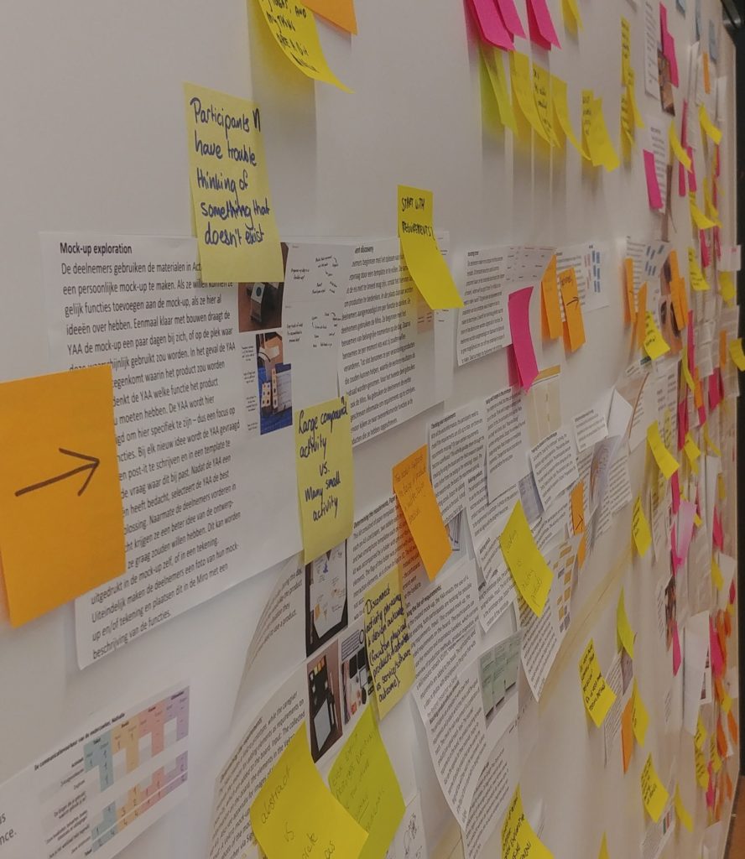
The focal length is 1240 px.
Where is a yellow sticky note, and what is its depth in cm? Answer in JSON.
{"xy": [231, 188], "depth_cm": 54.5}
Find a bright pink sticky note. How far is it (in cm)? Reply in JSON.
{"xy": [523, 335], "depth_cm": 85.9}
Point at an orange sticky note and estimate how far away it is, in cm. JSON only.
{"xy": [421, 510], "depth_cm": 72.2}
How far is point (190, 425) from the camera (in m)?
0.54
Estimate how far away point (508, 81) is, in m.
0.79
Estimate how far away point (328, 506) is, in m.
0.63
